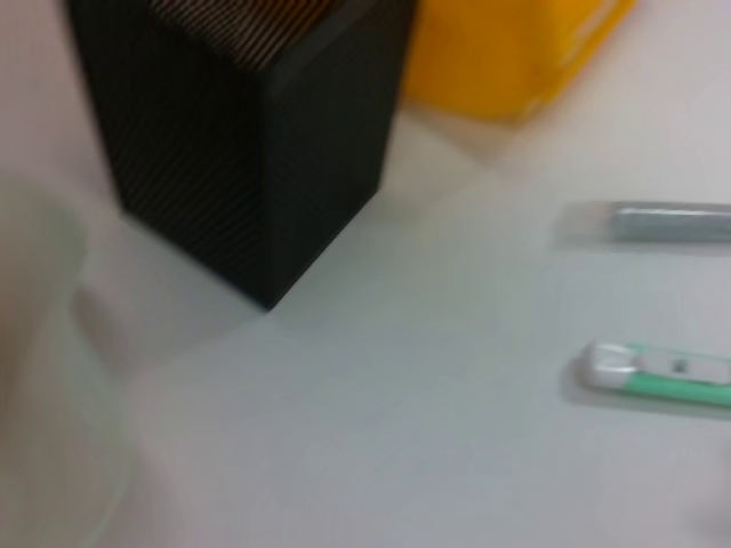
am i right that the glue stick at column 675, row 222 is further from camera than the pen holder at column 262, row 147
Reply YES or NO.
YES
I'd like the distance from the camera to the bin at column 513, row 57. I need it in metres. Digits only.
0.248
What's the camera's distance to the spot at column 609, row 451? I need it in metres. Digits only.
0.240
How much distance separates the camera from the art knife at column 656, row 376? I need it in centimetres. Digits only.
24.6
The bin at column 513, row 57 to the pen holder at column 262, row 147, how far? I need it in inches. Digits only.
4.5
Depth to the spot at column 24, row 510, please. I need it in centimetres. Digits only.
20.6
